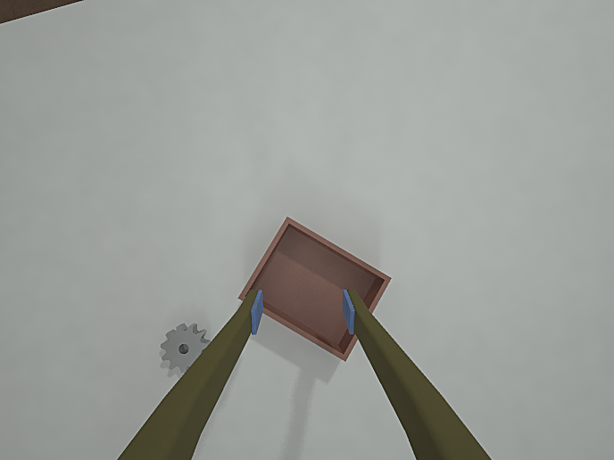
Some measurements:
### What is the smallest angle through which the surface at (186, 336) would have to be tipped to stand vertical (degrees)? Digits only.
90

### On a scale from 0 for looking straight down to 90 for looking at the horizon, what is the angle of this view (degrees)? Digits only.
7

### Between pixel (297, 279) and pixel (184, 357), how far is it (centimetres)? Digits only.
10

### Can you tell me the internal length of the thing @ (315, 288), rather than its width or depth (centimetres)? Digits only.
8

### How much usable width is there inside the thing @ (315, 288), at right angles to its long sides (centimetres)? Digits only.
6

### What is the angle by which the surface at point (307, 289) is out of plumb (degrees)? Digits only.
90

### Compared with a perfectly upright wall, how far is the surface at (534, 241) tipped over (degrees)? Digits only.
90

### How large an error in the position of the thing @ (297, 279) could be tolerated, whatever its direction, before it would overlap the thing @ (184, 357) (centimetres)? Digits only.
4

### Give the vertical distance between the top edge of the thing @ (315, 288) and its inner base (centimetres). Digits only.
2

